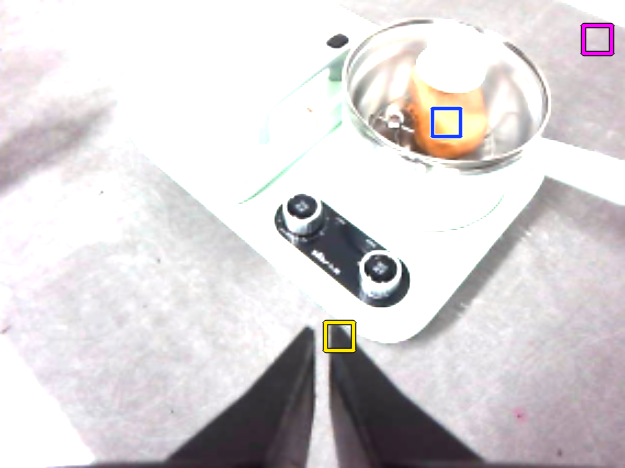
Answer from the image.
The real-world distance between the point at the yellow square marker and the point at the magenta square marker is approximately 66.6 cm.
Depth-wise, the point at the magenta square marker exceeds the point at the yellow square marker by 47.5 cm.
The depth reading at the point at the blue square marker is 34.4 cm.
